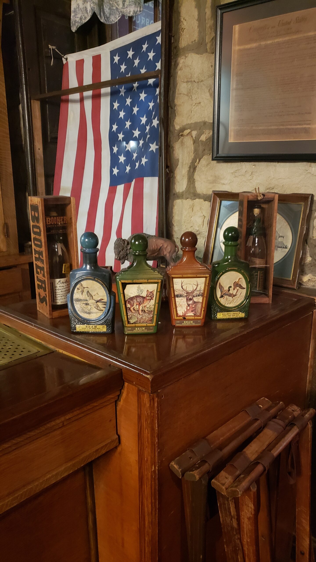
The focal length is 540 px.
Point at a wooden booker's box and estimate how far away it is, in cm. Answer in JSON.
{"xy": [42, 249], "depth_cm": 159.5}
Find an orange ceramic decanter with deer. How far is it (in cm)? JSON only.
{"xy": [188, 285], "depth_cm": 154.9}
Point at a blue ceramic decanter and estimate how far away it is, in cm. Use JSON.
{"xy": [91, 293], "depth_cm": 151.9}
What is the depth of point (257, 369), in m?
1.65
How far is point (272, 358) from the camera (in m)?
1.71
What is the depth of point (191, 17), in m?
2.05
